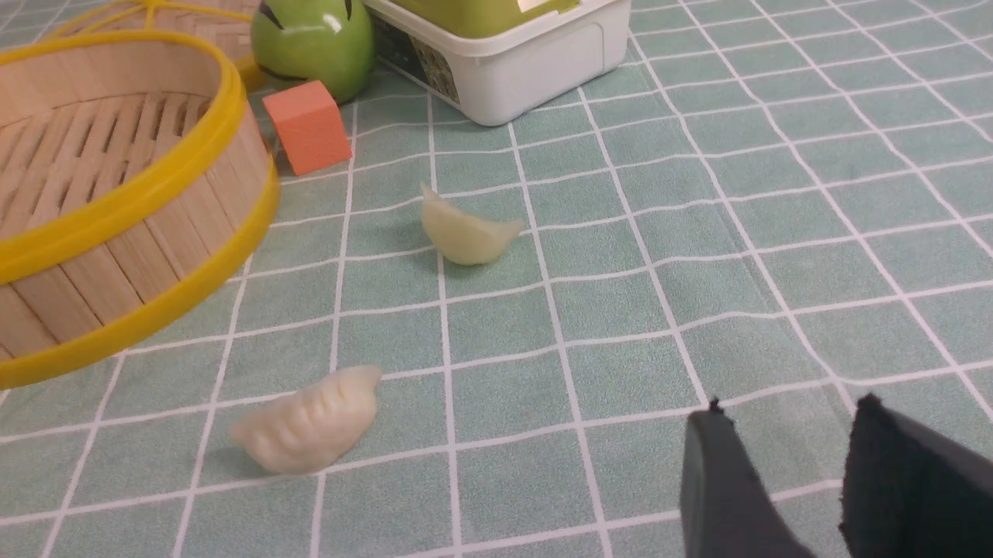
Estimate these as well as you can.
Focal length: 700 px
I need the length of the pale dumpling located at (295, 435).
I'd put the pale dumpling located at (295, 435) at 0.048 metres.

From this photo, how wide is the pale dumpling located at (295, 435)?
Around 0.029 metres, I'd say.

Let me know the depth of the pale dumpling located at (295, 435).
Approximately 0.252 metres.

